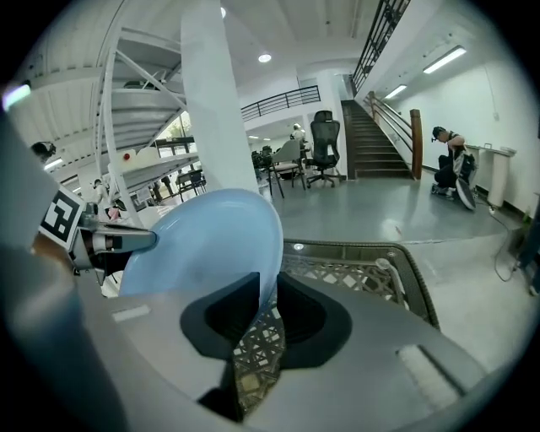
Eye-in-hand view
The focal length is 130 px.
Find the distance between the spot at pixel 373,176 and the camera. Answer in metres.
1.998 metres
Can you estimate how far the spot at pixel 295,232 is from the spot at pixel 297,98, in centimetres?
663.3 centimetres
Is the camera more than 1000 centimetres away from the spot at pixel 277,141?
nope
